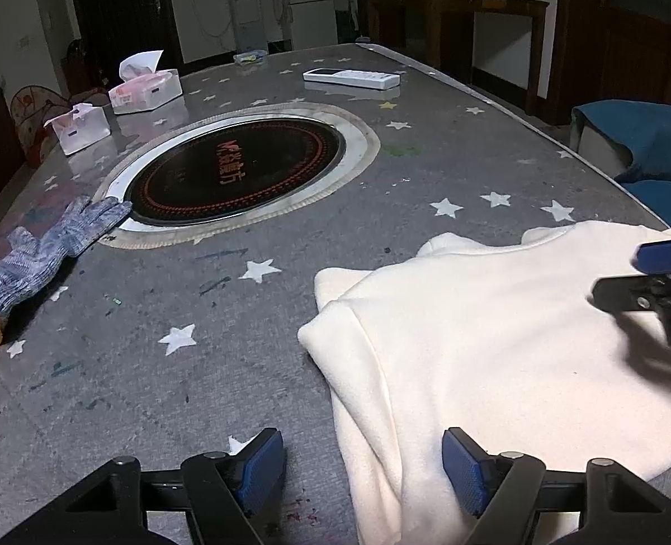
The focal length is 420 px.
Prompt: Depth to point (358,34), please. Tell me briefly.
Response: I'd estimate 3893 millimetres.

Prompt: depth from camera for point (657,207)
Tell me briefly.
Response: Around 824 millimetres.

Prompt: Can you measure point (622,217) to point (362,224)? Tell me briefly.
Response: About 217 millimetres, straight-line.

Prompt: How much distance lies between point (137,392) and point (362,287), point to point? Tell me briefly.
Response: Straight line: 133 millimetres.

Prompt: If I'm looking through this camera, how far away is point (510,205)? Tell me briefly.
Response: 298 millimetres from the camera.

